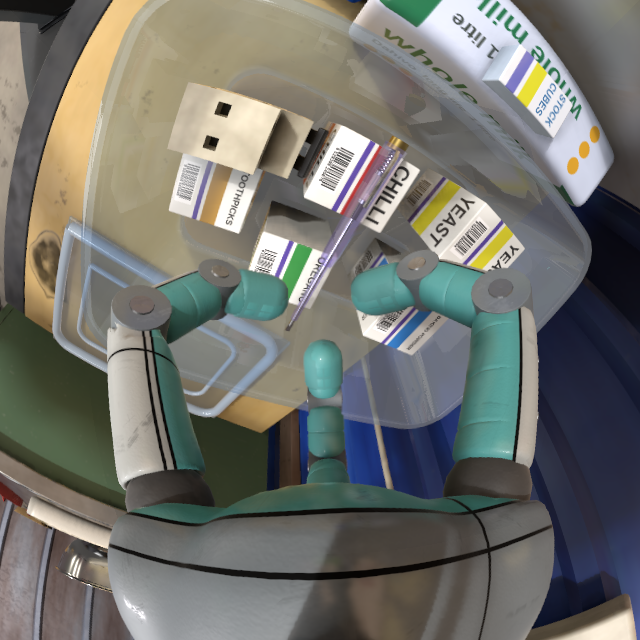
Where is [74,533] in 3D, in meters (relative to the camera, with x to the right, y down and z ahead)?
(-0.321, 0.279, 0.221)

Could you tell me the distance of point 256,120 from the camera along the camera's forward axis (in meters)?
0.117

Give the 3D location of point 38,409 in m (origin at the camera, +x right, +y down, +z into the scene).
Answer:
(-0.415, 0.132, 0.286)

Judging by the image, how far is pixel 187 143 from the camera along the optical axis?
0.392 feet

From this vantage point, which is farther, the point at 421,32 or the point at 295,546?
the point at 421,32

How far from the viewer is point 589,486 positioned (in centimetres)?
16.2

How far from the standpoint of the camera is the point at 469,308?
0.077m

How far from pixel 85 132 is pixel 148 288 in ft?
0.748

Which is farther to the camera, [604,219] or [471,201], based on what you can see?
[604,219]

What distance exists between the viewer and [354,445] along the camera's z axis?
0.423 metres

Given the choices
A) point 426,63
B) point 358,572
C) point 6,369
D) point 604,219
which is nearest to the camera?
point 358,572

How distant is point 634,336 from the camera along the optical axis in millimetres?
173

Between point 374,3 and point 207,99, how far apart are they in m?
0.092

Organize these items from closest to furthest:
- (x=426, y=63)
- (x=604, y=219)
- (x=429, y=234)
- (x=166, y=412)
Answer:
(x=166, y=412) → (x=426, y=63) → (x=429, y=234) → (x=604, y=219)

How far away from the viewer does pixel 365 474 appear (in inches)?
15.18

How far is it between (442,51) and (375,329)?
0.178 metres

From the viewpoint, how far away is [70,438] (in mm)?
303

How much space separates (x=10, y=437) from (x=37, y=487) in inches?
3.50

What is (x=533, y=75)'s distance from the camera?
0.079 metres

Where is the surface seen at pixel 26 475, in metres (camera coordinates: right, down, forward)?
(-0.371, 0.197, 0.207)

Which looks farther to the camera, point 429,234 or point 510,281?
point 429,234

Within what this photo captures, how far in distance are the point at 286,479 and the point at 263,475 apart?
60 mm

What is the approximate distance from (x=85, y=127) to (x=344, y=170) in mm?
227
